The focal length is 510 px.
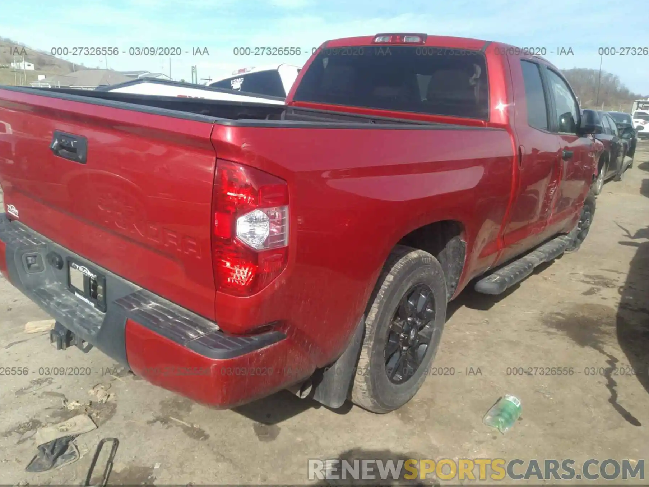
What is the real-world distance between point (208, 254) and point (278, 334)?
0.40 meters

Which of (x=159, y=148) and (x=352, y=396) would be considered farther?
(x=352, y=396)

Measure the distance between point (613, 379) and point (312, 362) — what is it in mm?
2411

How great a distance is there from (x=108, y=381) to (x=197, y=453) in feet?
2.86

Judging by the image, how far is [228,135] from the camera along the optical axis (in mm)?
1655

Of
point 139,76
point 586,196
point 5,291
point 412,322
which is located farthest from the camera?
point 139,76

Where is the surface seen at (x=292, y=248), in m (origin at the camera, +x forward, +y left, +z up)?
(1.82, 0.11, -0.02)

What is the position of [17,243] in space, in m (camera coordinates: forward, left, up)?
(2.64, 1.59, 0.00)

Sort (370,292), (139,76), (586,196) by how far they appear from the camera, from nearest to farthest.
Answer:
(370,292)
(586,196)
(139,76)

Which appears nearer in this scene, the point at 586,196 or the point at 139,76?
the point at 586,196

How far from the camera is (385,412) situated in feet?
9.11

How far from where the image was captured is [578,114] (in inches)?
193

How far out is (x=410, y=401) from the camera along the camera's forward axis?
3060 millimetres

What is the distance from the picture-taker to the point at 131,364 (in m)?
2.02

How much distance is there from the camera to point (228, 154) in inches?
66.0

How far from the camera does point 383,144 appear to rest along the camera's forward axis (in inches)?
87.3

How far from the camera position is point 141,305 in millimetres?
2033

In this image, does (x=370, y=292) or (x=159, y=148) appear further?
(x=370, y=292)

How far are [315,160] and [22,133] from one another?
159 cm

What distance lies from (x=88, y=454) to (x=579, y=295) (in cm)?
440

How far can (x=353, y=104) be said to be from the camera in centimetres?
396

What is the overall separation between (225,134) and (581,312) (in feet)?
13.1

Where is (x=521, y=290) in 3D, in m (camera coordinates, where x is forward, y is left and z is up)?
(5.08, -1.94, -0.46)
